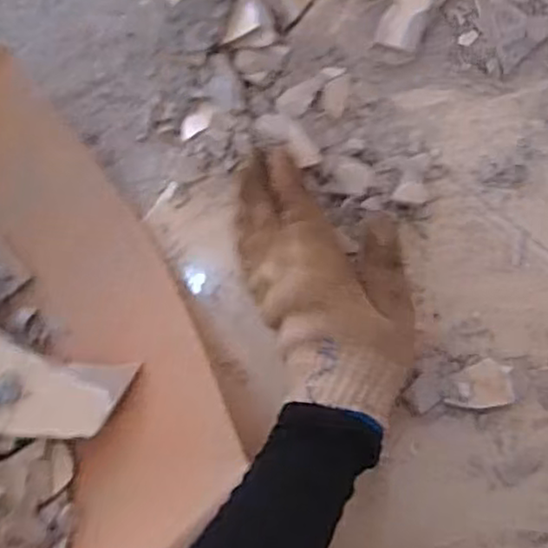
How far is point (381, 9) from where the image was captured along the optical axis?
472mm

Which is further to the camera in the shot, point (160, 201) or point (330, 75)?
point (160, 201)

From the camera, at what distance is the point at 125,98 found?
0.53 m

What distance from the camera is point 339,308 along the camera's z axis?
1.389 ft

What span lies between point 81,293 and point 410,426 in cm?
26.1

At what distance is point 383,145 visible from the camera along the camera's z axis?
1.561 ft

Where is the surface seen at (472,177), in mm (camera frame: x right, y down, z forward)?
(144, -70, 472)

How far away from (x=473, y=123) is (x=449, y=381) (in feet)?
0.60

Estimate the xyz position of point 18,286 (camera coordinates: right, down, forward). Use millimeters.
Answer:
(-191, 6, 531)

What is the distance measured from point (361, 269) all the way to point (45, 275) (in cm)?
25.2

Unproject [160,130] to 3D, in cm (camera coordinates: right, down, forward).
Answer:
(-8.7, -11.1, 51.2)

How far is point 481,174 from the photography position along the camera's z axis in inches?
18.46

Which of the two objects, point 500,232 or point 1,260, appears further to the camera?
point 1,260

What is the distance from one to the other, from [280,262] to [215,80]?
15.3cm

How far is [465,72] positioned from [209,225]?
0.728 ft

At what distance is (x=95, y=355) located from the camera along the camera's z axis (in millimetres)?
515

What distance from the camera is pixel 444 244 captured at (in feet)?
1.57

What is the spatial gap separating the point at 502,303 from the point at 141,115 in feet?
1.01

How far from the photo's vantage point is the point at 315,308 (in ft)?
1.42

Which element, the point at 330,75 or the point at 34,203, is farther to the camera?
the point at 34,203

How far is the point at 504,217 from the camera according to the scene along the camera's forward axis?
1.540ft
